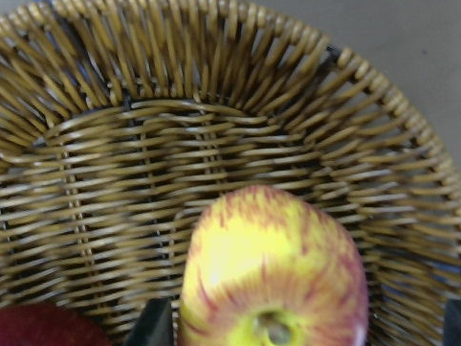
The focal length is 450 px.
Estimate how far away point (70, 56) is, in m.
0.17
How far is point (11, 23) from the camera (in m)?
0.15
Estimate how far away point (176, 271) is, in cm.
21.0
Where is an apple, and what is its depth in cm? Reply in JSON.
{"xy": [273, 321], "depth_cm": 15.4}
